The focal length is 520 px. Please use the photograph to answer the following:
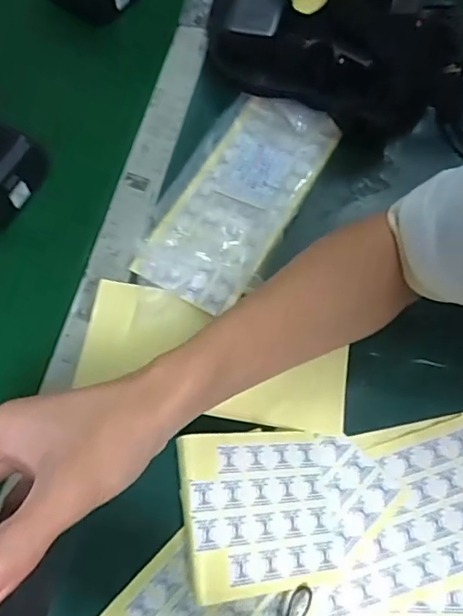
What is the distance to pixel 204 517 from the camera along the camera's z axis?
32.7 cm

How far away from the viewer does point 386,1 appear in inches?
18.28

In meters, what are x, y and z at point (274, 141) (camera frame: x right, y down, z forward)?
(0.040, -0.155, 0.476)

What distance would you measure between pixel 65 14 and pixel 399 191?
423 mm

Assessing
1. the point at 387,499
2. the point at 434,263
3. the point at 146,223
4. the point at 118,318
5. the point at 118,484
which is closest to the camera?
the point at 118,484

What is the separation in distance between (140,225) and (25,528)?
0.978ft

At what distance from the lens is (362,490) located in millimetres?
375

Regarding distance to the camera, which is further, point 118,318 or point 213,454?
point 118,318

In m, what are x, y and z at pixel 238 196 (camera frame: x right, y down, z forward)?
(0.006, -0.100, 0.458)

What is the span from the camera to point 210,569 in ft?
1.04

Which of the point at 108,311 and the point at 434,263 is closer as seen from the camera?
the point at 434,263

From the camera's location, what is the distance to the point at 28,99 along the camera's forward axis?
2.465 feet

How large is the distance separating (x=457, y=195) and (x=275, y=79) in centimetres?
22.8

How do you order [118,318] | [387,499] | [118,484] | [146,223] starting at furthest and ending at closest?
[146,223] > [118,318] > [387,499] > [118,484]

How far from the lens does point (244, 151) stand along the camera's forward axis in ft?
1.56

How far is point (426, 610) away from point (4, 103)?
31.98 inches

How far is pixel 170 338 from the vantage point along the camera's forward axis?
414 mm

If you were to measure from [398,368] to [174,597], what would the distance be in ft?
0.76

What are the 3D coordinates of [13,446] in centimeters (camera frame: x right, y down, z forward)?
(-9.9, 6.3, 23.6)

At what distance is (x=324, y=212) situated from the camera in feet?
1.53

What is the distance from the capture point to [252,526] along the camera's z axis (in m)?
0.34

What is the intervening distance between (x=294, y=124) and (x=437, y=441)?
0.29 metres
